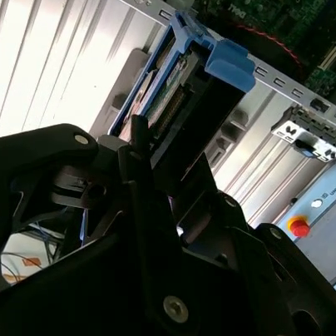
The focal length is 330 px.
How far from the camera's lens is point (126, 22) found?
1.482 feet

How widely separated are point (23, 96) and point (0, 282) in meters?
0.489

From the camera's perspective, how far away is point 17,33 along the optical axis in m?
0.452

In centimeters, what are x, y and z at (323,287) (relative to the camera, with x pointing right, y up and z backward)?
(4.8, -3.7, -10.4)

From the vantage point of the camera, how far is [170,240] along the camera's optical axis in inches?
3.33

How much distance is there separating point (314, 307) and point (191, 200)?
5.6 cm

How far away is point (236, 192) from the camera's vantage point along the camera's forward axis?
59.9 cm

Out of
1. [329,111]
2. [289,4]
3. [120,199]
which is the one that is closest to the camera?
[120,199]

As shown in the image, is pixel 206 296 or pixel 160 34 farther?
pixel 160 34

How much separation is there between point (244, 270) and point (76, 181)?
0.057m

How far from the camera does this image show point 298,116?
1.296 ft

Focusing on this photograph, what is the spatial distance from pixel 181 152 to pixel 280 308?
71 mm

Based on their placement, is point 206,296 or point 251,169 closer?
point 206,296

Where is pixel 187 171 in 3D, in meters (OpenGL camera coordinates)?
(0.008, -0.002, -0.140)

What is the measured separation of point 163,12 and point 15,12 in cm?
26.5

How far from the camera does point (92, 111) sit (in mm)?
515

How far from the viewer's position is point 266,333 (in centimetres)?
7.3

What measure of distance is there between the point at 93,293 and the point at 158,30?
0.448m

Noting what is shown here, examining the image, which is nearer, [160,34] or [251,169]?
[160,34]

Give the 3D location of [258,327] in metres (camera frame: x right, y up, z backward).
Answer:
(0.020, -0.035, -0.073)

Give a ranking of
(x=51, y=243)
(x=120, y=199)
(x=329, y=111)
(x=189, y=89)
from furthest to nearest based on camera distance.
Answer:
(x=51, y=243) → (x=329, y=111) → (x=189, y=89) → (x=120, y=199)

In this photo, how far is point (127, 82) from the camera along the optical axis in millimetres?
488

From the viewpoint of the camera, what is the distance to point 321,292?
103 mm
